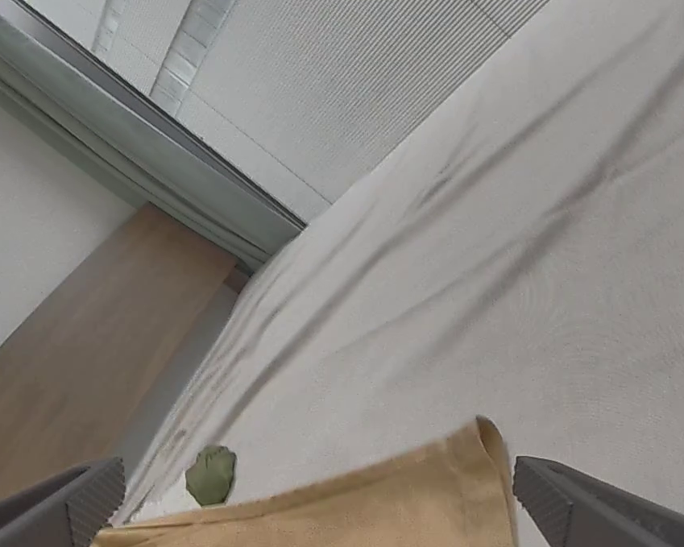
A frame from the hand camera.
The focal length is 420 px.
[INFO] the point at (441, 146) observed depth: 652 millimetres.
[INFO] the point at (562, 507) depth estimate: 72 millimetres.
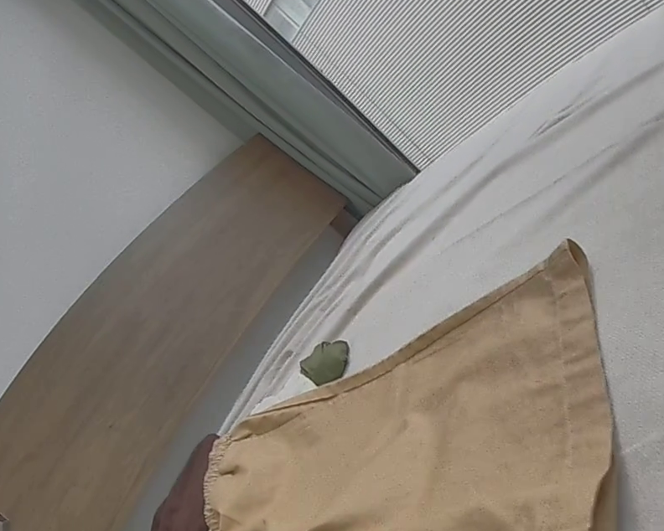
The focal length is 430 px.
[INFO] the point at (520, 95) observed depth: 1090 millimetres.
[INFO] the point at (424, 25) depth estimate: 1146 millimetres.
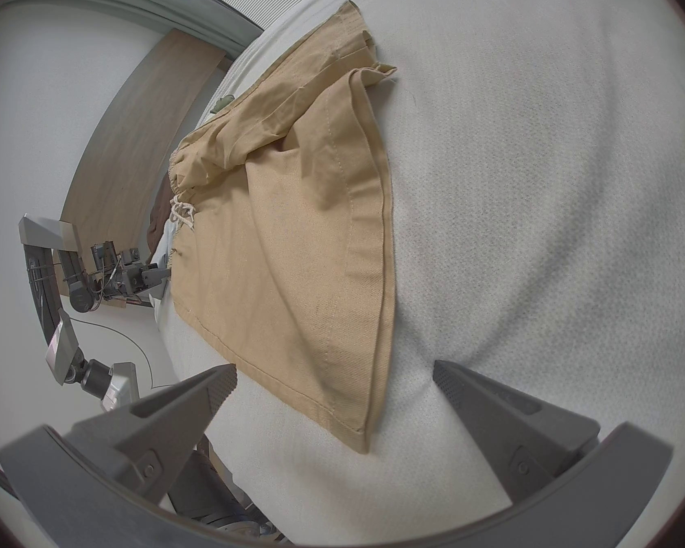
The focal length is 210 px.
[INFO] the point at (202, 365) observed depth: 211 millimetres.
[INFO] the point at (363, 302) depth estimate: 89 millimetres.
